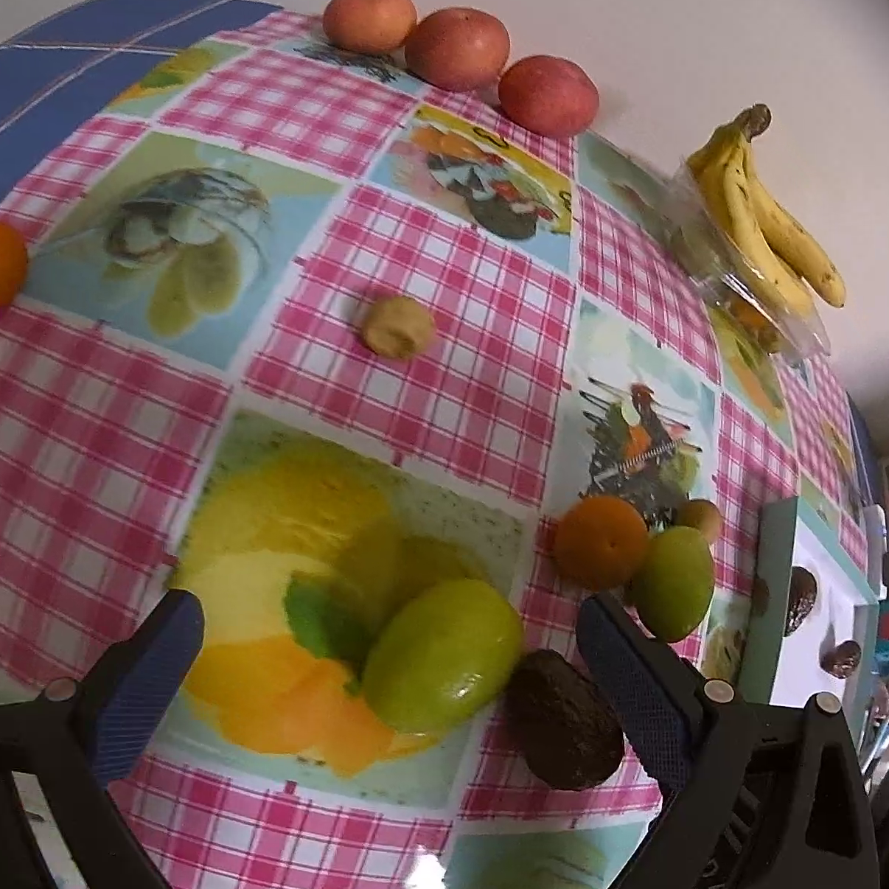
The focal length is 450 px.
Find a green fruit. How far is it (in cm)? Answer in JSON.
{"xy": [443, 655], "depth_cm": 10.9}
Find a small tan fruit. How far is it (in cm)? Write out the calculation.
Position in the image: (395, 326)
Opposite edges: (367, 307), (429, 349)
Size in pixels = sqrt((429 - 367)**2 + (349 - 307)**2) = 75 px
True size ~ 2.7 cm
Distance = focal length * true size / size in pixels = 450 * 2.7 / 75 = 16.2 cm
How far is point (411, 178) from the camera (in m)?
0.200
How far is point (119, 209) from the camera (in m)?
0.153
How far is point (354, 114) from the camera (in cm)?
20.5
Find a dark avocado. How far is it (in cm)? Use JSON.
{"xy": [565, 719], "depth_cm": 12.2}
